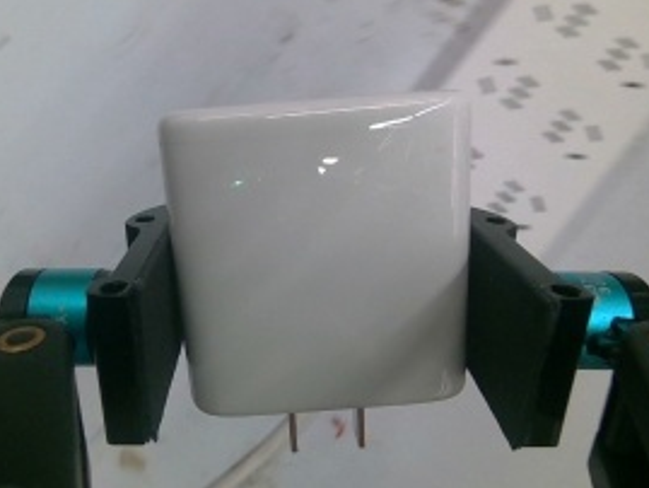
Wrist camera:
Give the depth of the point at 83,167 relative to the camera. I need it in centimeters. Reply in plain English.
26.0 cm from the camera.

In terms of depth, which comes first from the camera: the point at 326,450 or the point at 341,266? Reply in plain English.
The point at 341,266 is closer to the camera.

Depth comparison between the point at 71,1 and the point at 452,481: which is farther? Reply in plain English.
The point at 452,481, I'd say.

what's the real distance the point at 83,167 to the point at 452,481
I need it in centimeters. Reply in plain English.
About 25.9 cm apart.

What's the distance to the point at 114,88 from the camera position (centimeters)? Reply in plain English.
Maybe 25.9 cm.

Please report the distance between the lens and the point at 112,42. I need it in centimeters. Reply in plain English.
That's 25.7 cm.

need distance the point at 326,450 to the point at 114,88
I need it in centimeters. Reply in plain English.
About 22.2 cm.

